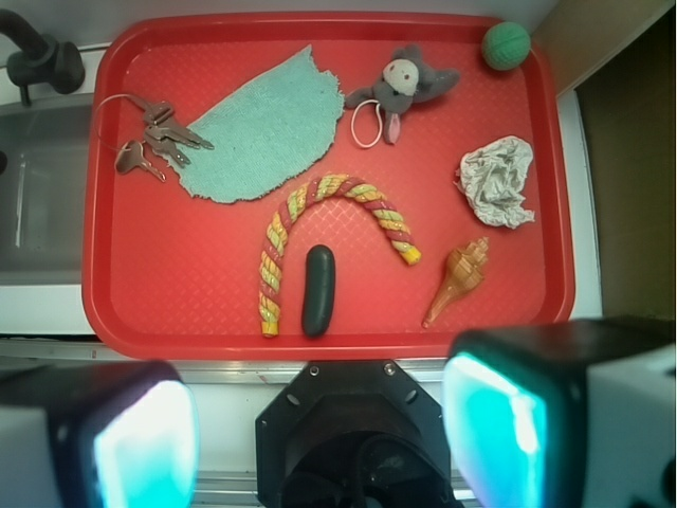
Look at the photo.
How wide should I open the fingers to get around the dark capsule?
A) 0.02 metres
B) 0.05 metres

A) 0.02 metres

For a two-finger grasp, how wide is the green ball?
A) 0.07 metres
B) 0.04 metres

B) 0.04 metres

Quick one: is the white paper under 0.028 metres wide?
A) No
B) Yes

A) No

For this image, determine the depth of the teal knitted cloth.
A) 0.15 metres
B) 0.31 metres

B) 0.31 metres

